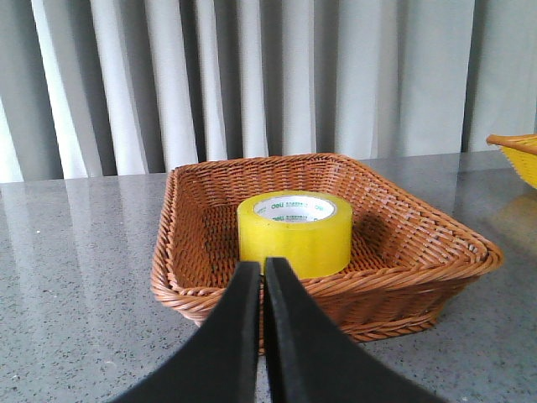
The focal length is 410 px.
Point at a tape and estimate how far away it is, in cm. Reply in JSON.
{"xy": [293, 233], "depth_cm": 35.0}
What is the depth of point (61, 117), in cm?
72.3
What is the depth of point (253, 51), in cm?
73.5
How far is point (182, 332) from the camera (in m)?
0.319
